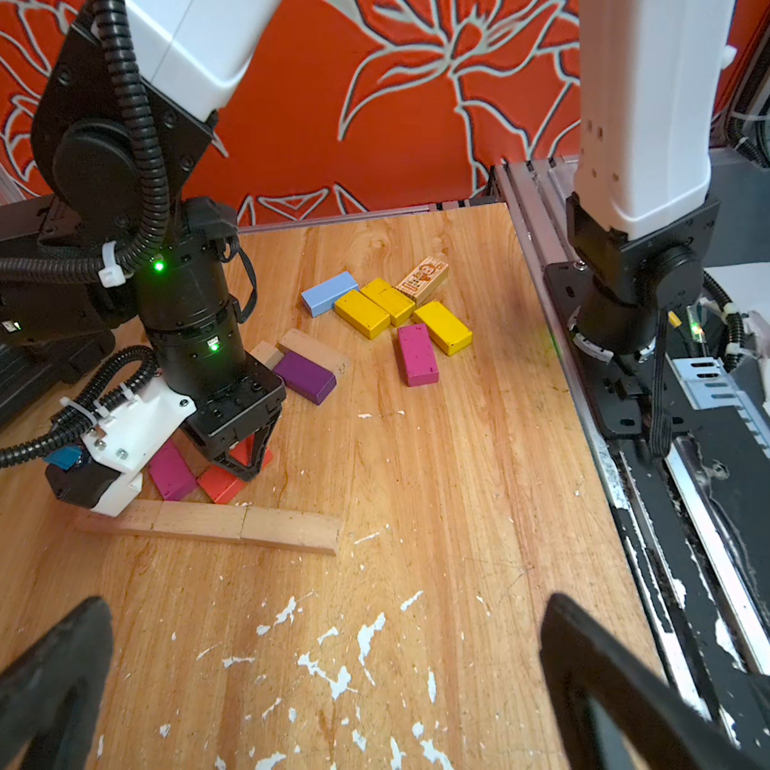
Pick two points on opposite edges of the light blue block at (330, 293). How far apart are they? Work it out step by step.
Real size: about 6.4 cm
Edges: (305, 307), (356, 281)
Size in the image = sqrt((356 - 305)^2 + (307 - 281)^2) = 57 px
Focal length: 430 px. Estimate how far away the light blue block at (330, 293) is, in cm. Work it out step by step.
Depth = focal length * real size / size in the image = 430 * 6.4 / 57 = 48.3 cm
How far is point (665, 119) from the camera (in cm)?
24.6
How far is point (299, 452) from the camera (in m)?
0.390
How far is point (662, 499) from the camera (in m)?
0.319
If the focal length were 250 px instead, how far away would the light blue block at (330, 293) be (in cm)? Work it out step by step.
Depth = focal length * real size / size in the image = 250 * 6.4 / 57 = 28.1 cm
